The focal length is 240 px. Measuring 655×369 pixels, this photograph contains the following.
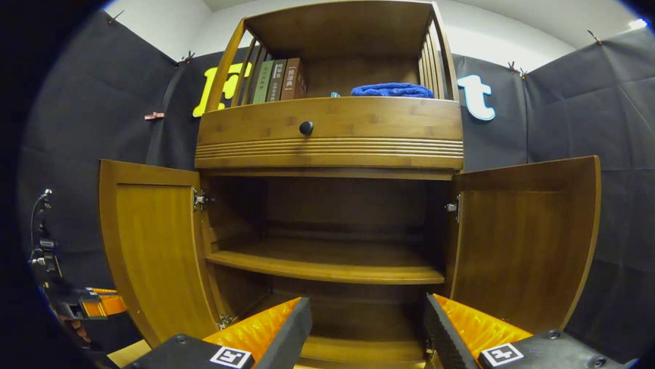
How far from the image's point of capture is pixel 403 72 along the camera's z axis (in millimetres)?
672

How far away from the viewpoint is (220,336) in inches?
3.13

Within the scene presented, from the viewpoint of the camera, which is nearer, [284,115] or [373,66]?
[284,115]

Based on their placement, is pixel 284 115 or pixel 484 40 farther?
pixel 484 40

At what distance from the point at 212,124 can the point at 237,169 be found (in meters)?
0.129

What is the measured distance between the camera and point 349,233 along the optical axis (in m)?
0.732

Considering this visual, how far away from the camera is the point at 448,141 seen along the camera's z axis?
0.351 meters

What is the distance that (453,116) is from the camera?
0.350 m

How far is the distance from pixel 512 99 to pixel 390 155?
922mm

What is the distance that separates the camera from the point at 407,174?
0.368 metres

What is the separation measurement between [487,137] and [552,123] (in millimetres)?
351

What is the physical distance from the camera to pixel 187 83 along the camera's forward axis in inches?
33.30

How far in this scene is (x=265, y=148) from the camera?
412 mm

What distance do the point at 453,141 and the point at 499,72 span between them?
908mm

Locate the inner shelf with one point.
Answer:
(327, 264)

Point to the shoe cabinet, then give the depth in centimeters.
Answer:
(331, 143), 38.8 centimeters

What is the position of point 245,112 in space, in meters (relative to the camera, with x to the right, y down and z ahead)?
(-0.164, -0.159, 0.425)

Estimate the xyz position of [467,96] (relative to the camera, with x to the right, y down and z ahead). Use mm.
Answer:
(576, -437, 813)
